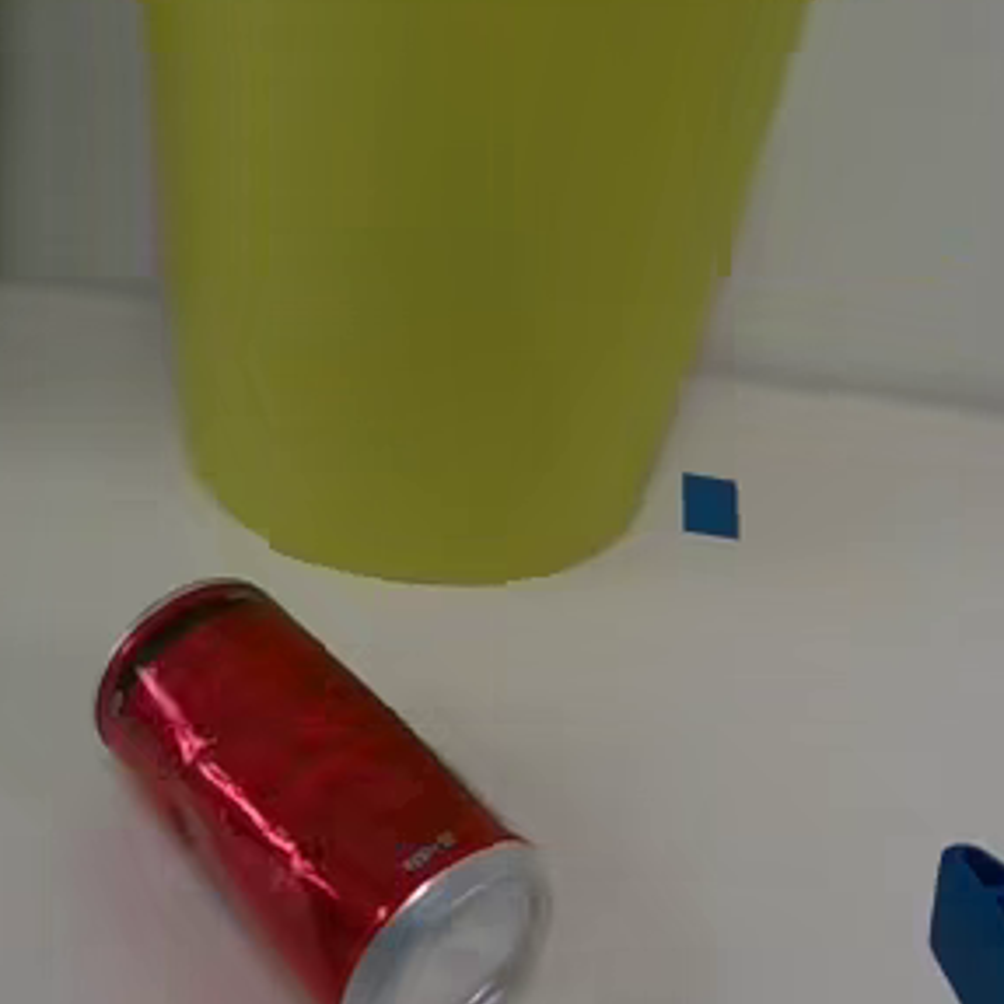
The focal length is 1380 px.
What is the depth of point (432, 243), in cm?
34.6
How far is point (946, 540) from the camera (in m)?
0.465
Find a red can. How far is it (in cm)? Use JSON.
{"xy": [323, 816], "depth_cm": 26.4}
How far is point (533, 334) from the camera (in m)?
0.365
